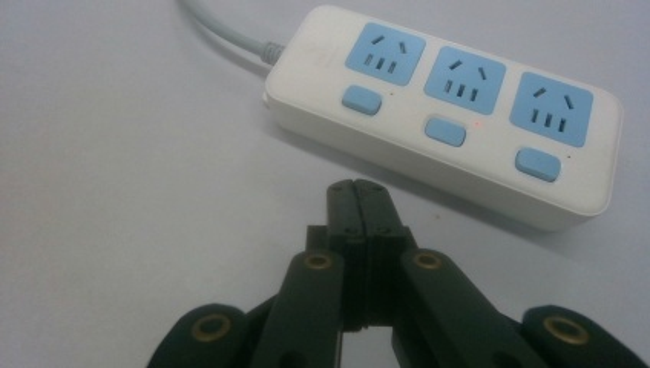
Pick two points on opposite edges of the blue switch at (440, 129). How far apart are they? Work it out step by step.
Physical size ≈ 1.8 cm
Endpoints: (426, 124), (463, 138)
Size in pixels = √((463 - 426)² + (138 - 124)²) = 40 px
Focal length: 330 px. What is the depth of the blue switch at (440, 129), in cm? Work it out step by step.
Depth = focal length · physical size / size in pixels = 330 · 1.8 / 40 = 14.8 cm
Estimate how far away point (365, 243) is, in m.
0.080
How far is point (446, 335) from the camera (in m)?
0.052
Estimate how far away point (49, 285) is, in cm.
16.1
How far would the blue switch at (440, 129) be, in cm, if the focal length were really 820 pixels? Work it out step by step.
Depth = focal length · physical size / size in pixels = 820 · 1.8 / 40 = 36.9 cm
